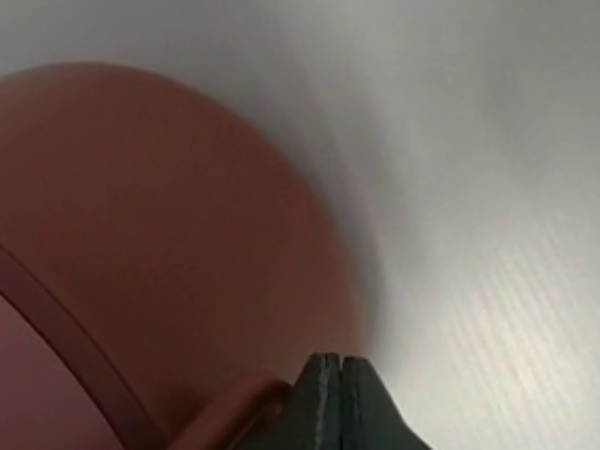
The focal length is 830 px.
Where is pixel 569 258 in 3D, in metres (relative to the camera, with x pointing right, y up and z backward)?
(0.063, -0.008, -0.191)

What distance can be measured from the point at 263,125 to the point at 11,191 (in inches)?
3.41

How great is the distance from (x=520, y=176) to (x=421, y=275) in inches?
1.53

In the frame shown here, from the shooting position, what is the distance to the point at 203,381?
141 mm

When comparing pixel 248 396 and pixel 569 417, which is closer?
pixel 248 396

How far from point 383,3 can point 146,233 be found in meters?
0.079

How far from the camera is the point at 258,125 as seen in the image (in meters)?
0.217

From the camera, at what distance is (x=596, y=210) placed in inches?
7.22

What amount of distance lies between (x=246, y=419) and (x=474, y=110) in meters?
0.093

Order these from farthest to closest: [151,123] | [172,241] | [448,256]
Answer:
1. [448,256]
2. [151,123]
3. [172,241]

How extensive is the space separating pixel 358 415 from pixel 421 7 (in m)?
0.106

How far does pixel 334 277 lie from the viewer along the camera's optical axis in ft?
0.649

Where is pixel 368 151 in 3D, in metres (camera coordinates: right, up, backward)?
(0.017, 0.018, -0.205)

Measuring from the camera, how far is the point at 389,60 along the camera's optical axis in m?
0.193

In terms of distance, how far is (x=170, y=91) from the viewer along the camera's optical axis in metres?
0.202

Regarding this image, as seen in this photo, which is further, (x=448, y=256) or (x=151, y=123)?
(x=448, y=256)

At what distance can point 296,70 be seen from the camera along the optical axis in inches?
8.09

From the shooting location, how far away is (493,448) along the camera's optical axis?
0.223m

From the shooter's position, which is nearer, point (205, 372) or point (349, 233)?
point (205, 372)

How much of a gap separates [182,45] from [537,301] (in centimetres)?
11.1

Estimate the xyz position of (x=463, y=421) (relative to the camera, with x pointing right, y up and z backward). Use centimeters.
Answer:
(4.5, -5.4, -22.4)

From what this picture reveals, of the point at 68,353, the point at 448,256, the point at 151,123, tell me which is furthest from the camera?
the point at 448,256

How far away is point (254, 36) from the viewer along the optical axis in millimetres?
207
